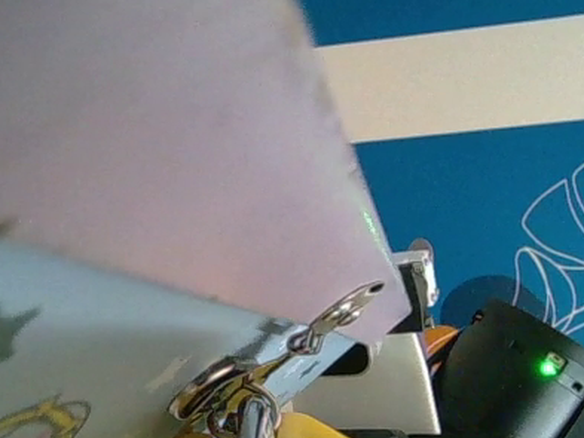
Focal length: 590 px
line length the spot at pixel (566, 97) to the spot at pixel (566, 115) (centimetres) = 2.0
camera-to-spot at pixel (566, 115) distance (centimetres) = 65.8
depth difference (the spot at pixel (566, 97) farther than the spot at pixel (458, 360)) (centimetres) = 38.8
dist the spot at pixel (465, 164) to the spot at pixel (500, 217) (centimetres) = 6.7
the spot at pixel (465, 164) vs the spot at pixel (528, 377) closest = spot at pixel (528, 377)
